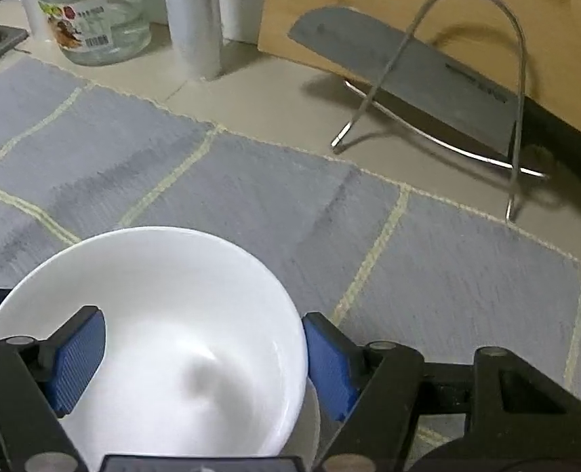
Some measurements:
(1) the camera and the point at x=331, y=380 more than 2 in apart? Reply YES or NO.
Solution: YES
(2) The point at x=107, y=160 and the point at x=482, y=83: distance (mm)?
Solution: Estimated: 279 mm.
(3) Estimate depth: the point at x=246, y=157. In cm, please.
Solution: Maybe 37.5 cm.
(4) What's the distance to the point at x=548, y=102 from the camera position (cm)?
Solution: Close to 29.7 cm.
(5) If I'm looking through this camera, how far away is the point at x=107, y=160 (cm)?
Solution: Estimated at 36.7 cm.
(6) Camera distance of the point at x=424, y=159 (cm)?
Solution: The point at x=424, y=159 sits about 38.1 cm away.
